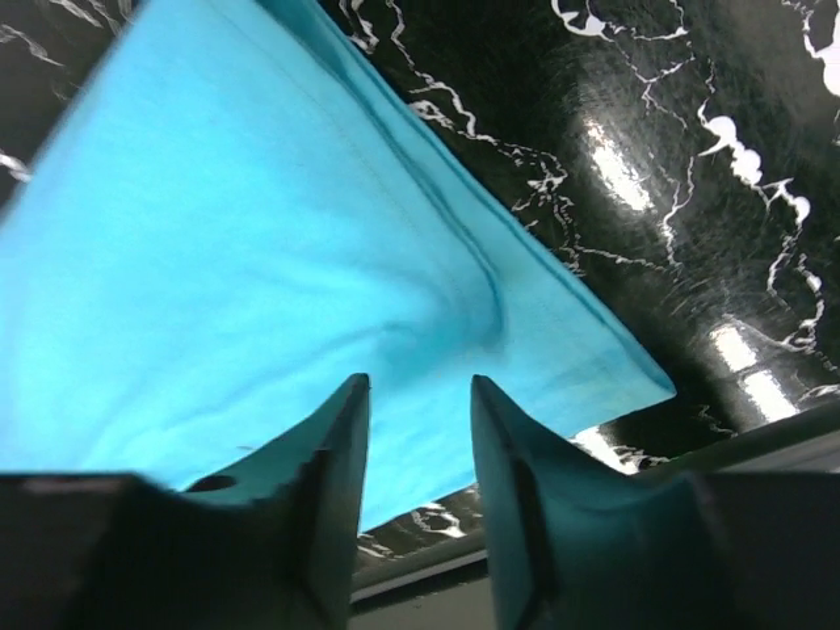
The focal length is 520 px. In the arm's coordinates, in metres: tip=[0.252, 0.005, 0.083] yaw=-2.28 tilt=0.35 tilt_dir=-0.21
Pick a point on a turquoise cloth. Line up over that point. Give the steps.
Turquoise cloth: pixel (240, 230)
Where the gripper would land: (452, 269)
Offset right in the image ≈ -0.090 m
Offset up in the image ≈ 0.013 m
Image right, in the arm's axes = (cos(yaw), sin(yaw)) = (cos(-2.28), sin(-2.28)) = (-0.651, -0.759)
Image up, in the arm's axes = (-sin(yaw), cos(yaw)) = (0.759, -0.651)
Move = offset right × image right + offset up × image up = -0.090 × (-0.651, -0.759) + 0.013 × (0.759, -0.651) = (0.068, 0.060) m
Goal = tip + move = (0.252, 0.005) + (0.068, 0.060) = (0.320, 0.065) m
Distance to move = √(0.068² + 0.060²) = 0.091 m
Lined up already (within 0.02 m)? 0.091 ≥ 0.02, so no
